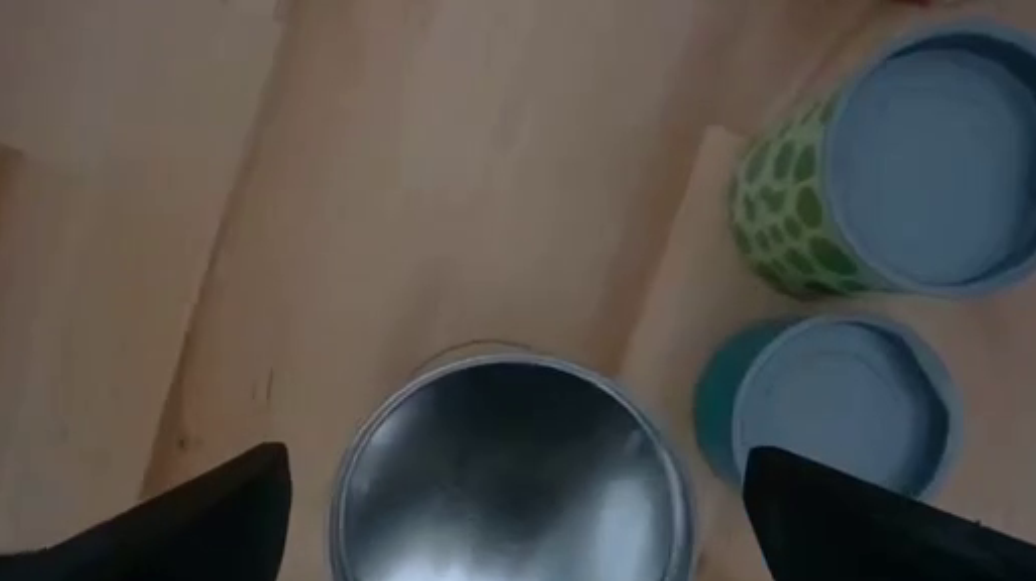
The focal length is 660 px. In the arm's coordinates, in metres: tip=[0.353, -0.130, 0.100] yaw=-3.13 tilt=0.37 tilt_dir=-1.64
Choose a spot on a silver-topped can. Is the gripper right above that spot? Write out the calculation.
Silver-topped can: at (507, 525)
Where the gripper would land: (526, 472)
Error right in the image ~ -0.003 m
Error up in the image ~ -0.010 m
Image right, in the arm's axes = (cos(yaw), sin(yaw)) = (cos(-3.13), sin(-3.13)) = (-1.000, -0.012)
Image up, in the arm's axes = (-sin(yaw), cos(yaw)) = (0.012, -1.000)
Move = error right * image right + error up * image up = -0.003 * (-1.000, -0.012) + (-0.010) * (0.012, -1.000) = (0.003, 0.010) m
New position = tip + move = (0.353, -0.130) + (0.003, 0.010) = (0.356, -0.120) m
Length of the move = sqrt(0.003**2 + 0.010**2) = 0.010 m
Lined up (within 0.02 m)? 0.010 < 0.02, so yes
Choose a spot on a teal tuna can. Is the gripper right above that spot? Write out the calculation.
Teal tuna can: at (835, 402)
Where the gripper would land: (526, 472)
Error right in the image ~ 0.099 m
Error up in the image ~ 0.009 m
Image right, in the arm's axes = (cos(yaw), sin(yaw)) = (cos(-3.13), sin(-3.13)) = (-1.000, -0.012)
Image up, in the arm's axes = (-sin(yaw), cos(yaw)) = (0.012, -1.000)
Move = error right * image right + error up * image up = 0.099 * (-1.000, -0.012) + 0.009 * (0.012, -1.000) = (-0.099, -0.010) m
New position = tip + move = (0.353, -0.130) + (-0.099, -0.010) = (0.254, -0.140) m
Length of the move = sqrt((-0.099)**2 + (-0.010)**2) = 0.100 m
Lined up (within 0.02 m)? 0.100 >= 0.02, so no
